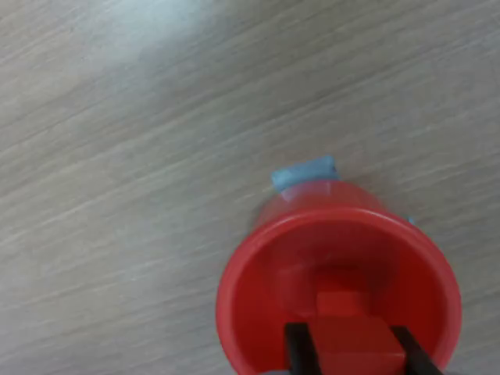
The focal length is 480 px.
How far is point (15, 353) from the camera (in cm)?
29.5
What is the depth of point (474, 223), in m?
0.250
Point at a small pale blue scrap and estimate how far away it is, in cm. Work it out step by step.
Pixel: (316, 169)
Opposite edges: (273, 184), (334, 167)
Apparent size = sqrt((334 - 273)^2 + (184 - 167)^2) = 63 px
Physical size ≈ 3.3 cm
Depth = focal length * physical size / apparent size = 480 * 3.3 / 63 = 25.1 cm
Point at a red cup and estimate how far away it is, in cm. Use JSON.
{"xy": [322, 228], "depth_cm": 24.8}
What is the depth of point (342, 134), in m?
0.243
